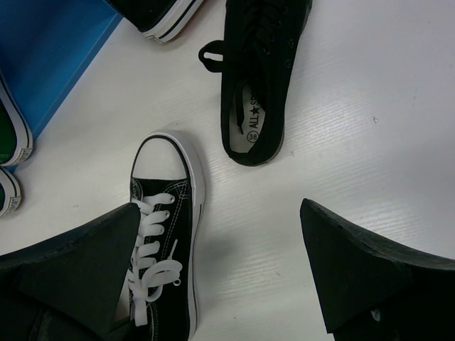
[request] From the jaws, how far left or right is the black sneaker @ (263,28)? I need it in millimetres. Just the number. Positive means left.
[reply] -38
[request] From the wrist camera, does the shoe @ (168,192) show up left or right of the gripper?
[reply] left
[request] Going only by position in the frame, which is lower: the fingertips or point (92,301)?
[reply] point (92,301)
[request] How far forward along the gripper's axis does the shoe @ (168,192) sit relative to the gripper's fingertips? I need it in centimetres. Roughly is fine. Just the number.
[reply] 10
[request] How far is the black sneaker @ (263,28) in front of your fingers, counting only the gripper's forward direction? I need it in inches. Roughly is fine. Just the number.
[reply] 7
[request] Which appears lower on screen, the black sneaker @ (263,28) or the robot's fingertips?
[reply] the robot's fingertips
